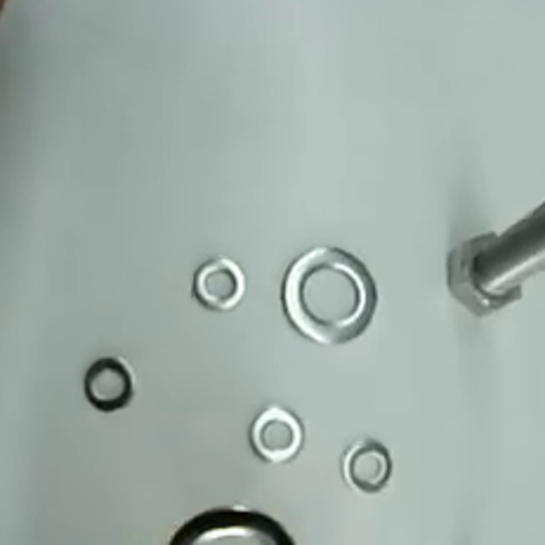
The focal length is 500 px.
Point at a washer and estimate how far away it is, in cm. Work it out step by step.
Pixel: (322, 331)
Edges: (330, 248), (330, 343)
Size in pixels = 343 - 248 = 95 px
Actual size: about 3.7 cm
Depth = focal length * actual size / size in pixels = 500 * 3.7 / 95 = 19.5 cm
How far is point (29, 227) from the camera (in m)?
0.19
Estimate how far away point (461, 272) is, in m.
0.18
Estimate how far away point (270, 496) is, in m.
0.17
